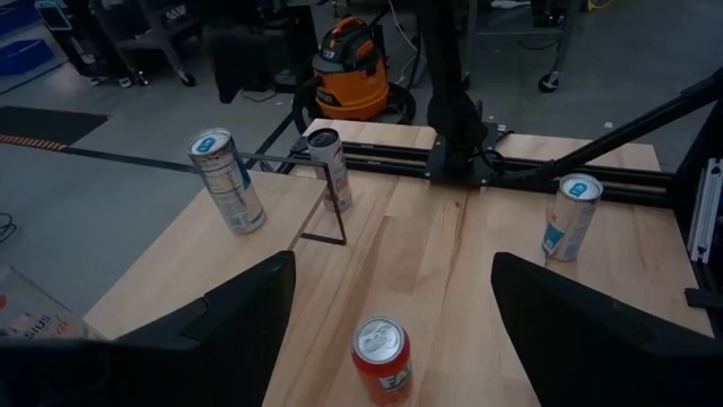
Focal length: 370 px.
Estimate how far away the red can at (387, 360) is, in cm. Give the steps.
Real size ≈ 5.8 cm
Edge pixels: (354, 363), (409, 359)
Apparent size = √((409 - 354)² + (363 - 359)²) = 55 px
Distance from the camera = focal length × real size / apparent size = 370 × 5.8 / 55 = 39.0 cm
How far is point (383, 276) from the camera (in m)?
0.593
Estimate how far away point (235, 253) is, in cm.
46.9
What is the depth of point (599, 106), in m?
2.378
